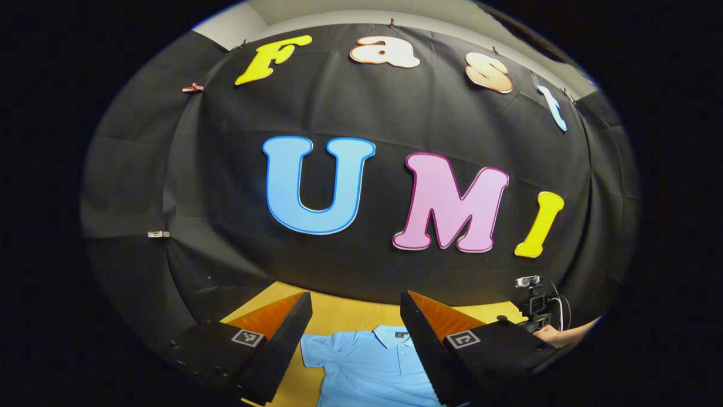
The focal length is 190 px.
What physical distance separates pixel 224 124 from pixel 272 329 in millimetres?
778

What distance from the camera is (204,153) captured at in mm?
540

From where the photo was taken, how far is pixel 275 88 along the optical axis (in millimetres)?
485

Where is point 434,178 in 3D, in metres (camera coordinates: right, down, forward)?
(0.196, -0.076, 0.473)

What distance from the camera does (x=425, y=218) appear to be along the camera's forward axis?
49.6 centimetres

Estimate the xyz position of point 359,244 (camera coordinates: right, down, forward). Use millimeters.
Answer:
(-6, 136, 542)

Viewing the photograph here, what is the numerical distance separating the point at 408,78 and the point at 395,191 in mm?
411

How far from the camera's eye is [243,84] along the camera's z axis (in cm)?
49.3

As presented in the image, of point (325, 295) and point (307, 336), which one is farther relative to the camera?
point (325, 295)

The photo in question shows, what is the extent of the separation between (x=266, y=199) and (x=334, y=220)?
230 millimetres

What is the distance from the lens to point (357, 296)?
634 mm

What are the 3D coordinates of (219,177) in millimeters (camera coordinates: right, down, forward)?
(-531, -118, 549)

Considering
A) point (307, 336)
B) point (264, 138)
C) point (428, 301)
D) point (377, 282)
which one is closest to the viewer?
point (428, 301)

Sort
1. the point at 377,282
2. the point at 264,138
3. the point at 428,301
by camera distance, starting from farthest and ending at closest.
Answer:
1. the point at 377,282
2. the point at 264,138
3. the point at 428,301

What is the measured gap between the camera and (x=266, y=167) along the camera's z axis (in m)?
0.516

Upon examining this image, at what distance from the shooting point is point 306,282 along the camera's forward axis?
2.111 feet

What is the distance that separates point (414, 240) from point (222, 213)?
2.251 feet

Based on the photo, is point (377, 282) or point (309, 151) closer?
point (309, 151)

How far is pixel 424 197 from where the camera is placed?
485 millimetres

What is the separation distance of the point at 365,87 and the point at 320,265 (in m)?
0.664

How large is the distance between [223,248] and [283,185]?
0.419m

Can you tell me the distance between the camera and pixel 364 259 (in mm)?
559
